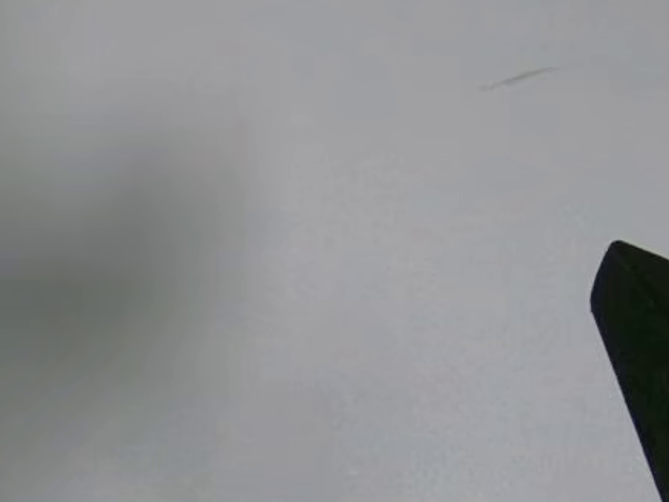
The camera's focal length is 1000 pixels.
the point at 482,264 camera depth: 0.28 m
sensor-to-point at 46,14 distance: 0.25 m
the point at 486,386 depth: 0.28 m
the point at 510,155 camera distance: 0.29 m
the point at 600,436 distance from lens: 0.28 m
